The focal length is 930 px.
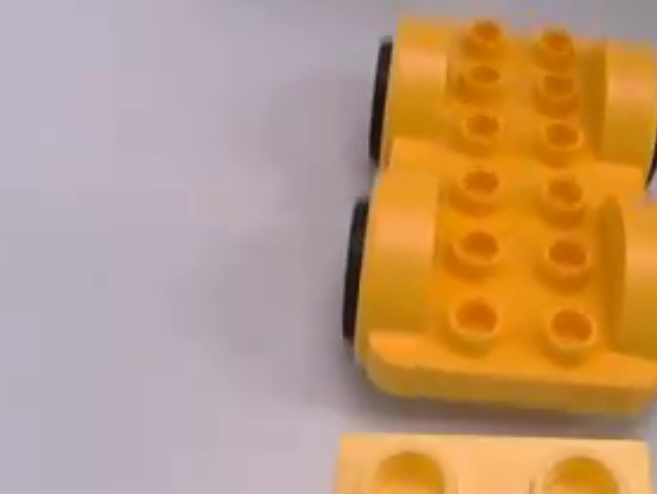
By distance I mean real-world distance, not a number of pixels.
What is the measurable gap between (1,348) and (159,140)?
5.9 centimetres

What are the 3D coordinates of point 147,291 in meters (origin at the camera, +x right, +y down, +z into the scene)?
(-0.034, 0.009, 0.185)

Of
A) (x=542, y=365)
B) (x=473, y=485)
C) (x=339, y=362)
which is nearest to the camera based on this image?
(x=473, y=485)

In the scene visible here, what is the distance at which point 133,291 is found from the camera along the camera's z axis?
0.185 meters

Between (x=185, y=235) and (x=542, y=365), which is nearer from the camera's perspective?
(x=542, y=365)

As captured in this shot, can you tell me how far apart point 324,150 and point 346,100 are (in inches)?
0.69

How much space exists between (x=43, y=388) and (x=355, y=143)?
86 mm

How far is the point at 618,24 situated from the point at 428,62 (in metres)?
0.090

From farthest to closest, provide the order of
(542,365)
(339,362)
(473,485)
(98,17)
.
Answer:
(98,17), (339,362), (542,365), (473,485)

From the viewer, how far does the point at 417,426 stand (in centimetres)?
16.6

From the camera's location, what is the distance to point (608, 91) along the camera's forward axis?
18.2 cm

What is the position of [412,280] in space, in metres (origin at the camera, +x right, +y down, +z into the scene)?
(0.014, 0.005, 0.151)

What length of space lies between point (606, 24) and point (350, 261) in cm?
13.1

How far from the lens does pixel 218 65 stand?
22.9 centimetres

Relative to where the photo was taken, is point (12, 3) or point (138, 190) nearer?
point (138, 190)

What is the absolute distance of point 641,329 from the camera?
0.492 feet

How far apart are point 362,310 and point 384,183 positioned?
0.023 metres

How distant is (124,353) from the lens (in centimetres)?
17.5

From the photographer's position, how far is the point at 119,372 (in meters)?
0.173

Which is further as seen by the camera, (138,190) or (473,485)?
(138,190)

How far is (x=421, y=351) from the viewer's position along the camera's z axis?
0.501ft

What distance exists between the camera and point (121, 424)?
0.166m

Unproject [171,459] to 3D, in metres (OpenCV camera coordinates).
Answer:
(-0.026, 0.036, 0.162)
